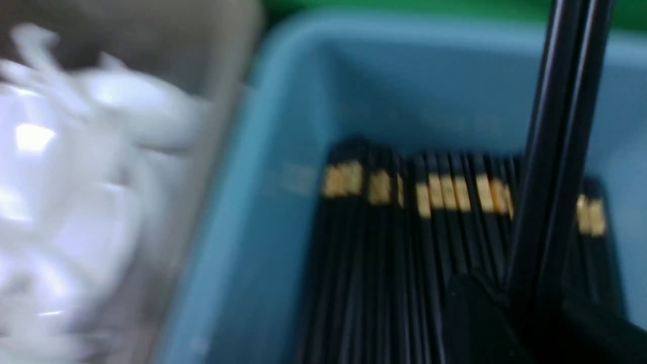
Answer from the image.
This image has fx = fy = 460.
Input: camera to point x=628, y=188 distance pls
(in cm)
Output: 25.0 cm.
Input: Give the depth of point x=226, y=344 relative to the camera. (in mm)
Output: Estimated at 181 mm.
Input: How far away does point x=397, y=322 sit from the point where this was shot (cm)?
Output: It's roughly 24.2 cm from the lens.
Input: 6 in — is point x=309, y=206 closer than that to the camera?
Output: no
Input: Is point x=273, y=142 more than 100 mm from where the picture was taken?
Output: yes
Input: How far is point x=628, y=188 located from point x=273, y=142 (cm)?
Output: The distance is about 19.3 cm.
